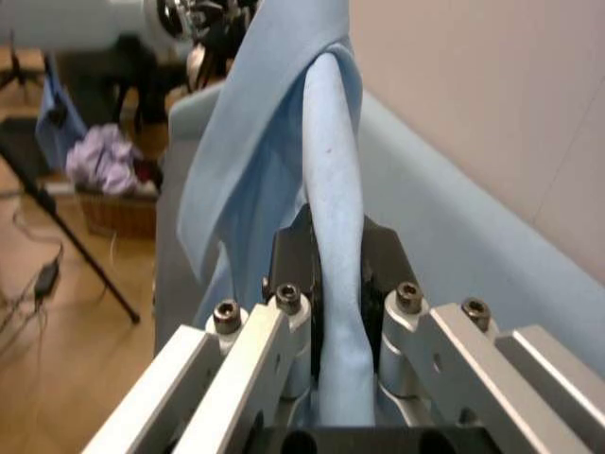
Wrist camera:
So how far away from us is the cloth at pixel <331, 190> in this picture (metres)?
Looks like 0.117 metres.
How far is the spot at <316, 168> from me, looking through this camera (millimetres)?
About 120 millimetres from the camera.
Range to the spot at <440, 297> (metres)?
About 0.694 metres.
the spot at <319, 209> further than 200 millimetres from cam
no
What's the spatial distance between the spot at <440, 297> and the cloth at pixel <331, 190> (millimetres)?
Around 666 millimetres.
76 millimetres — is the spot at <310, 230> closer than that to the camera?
no
